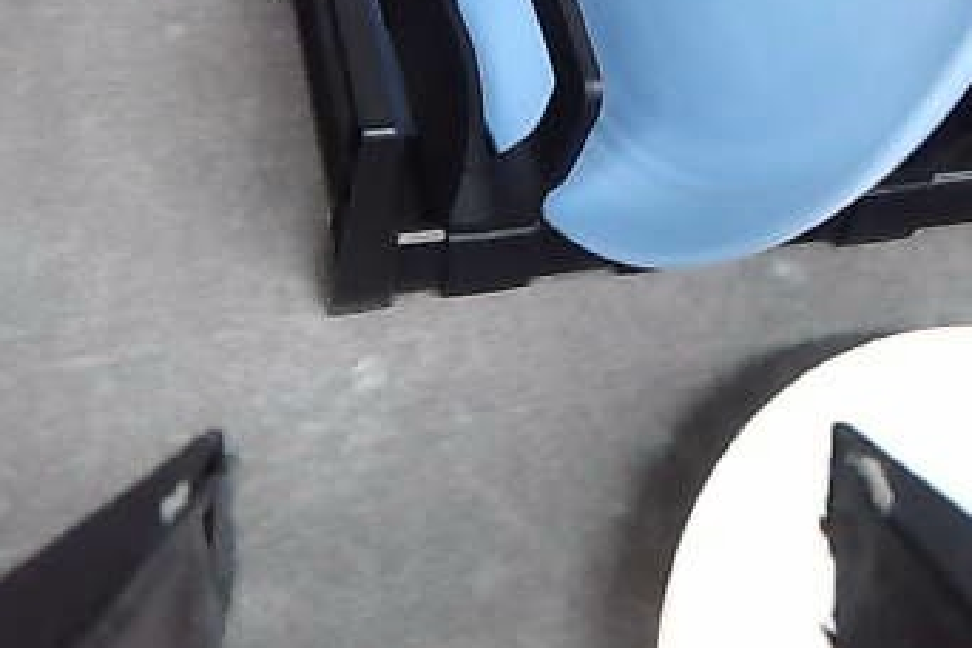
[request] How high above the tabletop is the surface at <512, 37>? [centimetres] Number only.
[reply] 2.9
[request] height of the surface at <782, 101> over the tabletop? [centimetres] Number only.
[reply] 7.7
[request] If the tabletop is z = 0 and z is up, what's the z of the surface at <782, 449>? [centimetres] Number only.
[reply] 1.8
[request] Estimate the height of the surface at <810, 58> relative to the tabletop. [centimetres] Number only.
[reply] 8.8
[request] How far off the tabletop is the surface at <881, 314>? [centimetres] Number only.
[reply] 0.0
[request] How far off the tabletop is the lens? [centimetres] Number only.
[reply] 30.3
